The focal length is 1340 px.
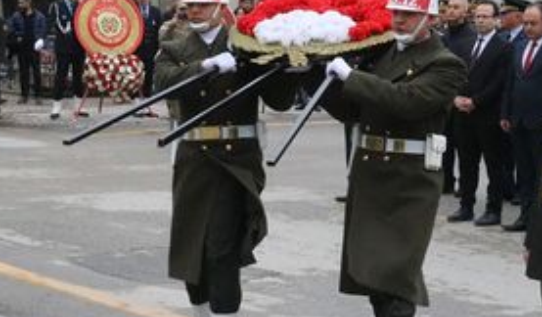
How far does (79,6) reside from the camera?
1967cm

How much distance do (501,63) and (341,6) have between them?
20.1 ft

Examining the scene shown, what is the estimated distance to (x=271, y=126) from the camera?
65.3 ft

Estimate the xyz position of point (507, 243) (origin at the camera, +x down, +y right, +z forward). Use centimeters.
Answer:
(71, 196, 1116)

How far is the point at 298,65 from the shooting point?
20.0ft

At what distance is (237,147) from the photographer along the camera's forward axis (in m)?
6.58

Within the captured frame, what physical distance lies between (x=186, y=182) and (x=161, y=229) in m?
4.37

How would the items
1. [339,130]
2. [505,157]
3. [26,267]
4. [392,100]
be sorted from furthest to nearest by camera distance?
[339,130], [505,157], [26,267], [392,100]

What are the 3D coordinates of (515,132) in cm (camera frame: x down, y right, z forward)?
(-23, 215, 1185)

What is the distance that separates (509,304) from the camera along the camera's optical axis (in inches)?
346

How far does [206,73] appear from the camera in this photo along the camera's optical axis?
20.9 ft

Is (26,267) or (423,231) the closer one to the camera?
(423,231)

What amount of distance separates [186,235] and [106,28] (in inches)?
527

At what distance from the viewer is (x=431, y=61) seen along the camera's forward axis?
19.6 ft

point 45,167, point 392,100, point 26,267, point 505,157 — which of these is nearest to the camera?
point 392,100

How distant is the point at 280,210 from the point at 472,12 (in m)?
2.90

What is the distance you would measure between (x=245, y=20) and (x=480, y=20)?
6174mm

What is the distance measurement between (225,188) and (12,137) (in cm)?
1194

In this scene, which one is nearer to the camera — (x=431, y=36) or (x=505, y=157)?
(x=431, y=36)

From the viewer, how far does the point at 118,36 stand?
64.6 ft

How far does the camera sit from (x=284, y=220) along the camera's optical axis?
11.7 metres

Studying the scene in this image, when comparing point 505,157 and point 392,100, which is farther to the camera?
point 505,157

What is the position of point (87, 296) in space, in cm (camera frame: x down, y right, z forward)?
(88, -118, 849)
